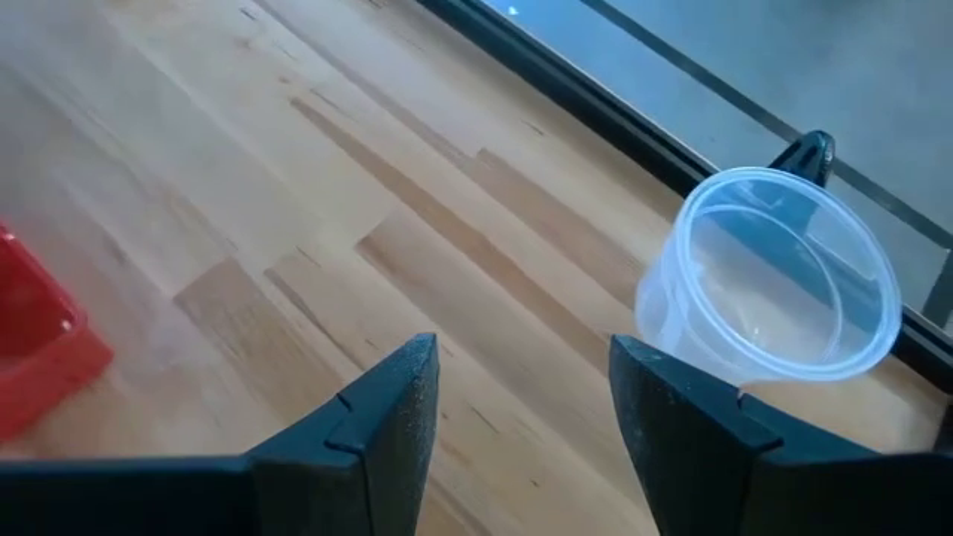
Please tell me the depth of the red basket at (54, 355) as seen from the camera. Report lengths in cm. 19.1
Exercise: find the lateral displacement from the fingertips to the red basket at (54, 355). Report lengths in cm. left: 18.3
